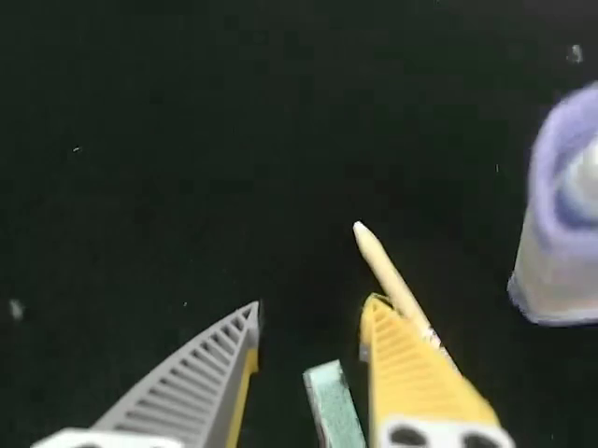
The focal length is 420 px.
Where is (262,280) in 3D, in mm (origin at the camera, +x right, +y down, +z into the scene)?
(-15, 34, 231)

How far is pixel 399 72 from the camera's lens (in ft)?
0.99

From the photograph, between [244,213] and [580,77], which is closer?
[244,213]

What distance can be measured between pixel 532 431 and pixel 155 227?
23.4 centimetres

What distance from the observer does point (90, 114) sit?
24.5cm

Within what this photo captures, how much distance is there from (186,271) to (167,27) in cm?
16.2

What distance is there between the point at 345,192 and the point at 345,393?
11.4 cm

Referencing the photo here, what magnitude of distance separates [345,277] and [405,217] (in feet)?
0.19

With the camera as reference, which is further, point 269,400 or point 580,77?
point 580,77

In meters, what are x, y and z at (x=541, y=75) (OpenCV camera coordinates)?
(0.196, -0.112, 0.331)

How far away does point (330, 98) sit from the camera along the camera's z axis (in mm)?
283

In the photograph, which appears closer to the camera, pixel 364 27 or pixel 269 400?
pixel 269 400

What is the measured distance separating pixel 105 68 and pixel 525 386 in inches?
12.09

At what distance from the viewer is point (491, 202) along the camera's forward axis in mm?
280

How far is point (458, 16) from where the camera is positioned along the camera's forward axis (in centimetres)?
33.5

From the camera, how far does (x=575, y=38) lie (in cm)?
35.6

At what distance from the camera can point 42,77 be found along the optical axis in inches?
9.73

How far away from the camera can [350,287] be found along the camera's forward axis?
0.789 feet

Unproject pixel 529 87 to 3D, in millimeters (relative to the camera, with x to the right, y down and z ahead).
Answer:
(183, -100, 324)

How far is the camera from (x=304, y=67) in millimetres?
287

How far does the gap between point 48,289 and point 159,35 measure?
0.552ft
